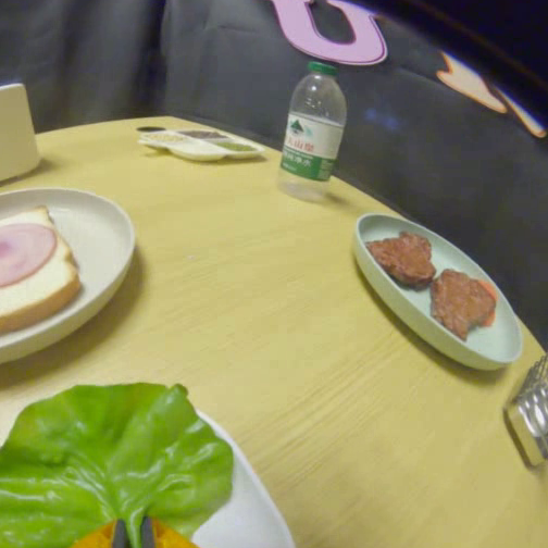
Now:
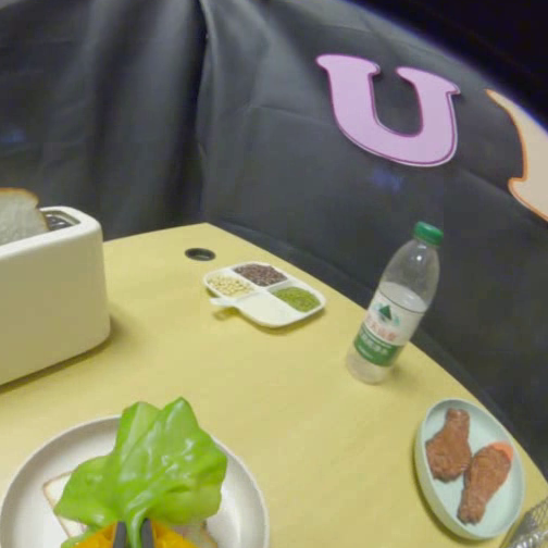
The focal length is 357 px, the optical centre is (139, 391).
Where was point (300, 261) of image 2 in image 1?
[255, 138]
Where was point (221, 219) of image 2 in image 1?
[183, 113]
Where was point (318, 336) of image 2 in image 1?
[252, 171]
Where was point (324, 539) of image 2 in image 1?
[227, 301]
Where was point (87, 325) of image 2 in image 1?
[18, 155]
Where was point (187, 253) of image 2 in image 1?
[139, 129]
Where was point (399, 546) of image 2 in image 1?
[340, 330]
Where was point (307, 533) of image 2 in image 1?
[204, 293]
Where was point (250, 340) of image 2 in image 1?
[176, 170]
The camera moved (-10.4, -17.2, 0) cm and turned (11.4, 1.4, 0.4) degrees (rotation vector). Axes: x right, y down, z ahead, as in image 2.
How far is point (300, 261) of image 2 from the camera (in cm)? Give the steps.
In image 1: (255, 138)
Lens distortion: too large to triangulate
Depth by eye: about 65.2 cm
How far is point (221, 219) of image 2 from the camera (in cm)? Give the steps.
In image 1: (183, 113)
Lens distortion: too large to triangulate
Depth by eye: about 74.8 cm
